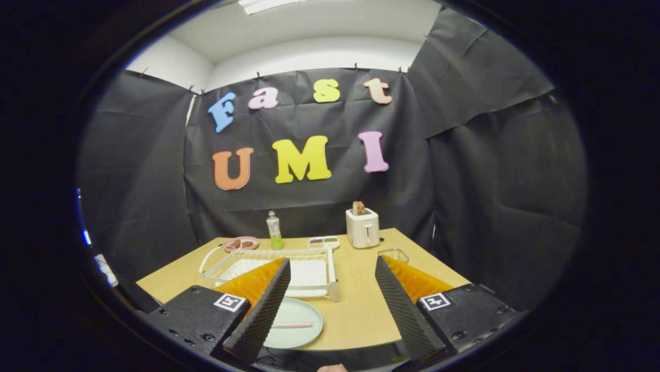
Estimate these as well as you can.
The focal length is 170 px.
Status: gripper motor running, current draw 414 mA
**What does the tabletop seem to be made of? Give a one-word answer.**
Wood

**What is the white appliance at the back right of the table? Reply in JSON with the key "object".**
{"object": "toaster"}

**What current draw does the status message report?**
The reported current draw is 414 mA.

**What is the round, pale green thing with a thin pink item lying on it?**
It looks like a plate.

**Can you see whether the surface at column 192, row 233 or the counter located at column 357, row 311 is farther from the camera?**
The surface at column 192, row 233

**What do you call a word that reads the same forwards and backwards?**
A word that reads the same in both directions is called a palindrome.

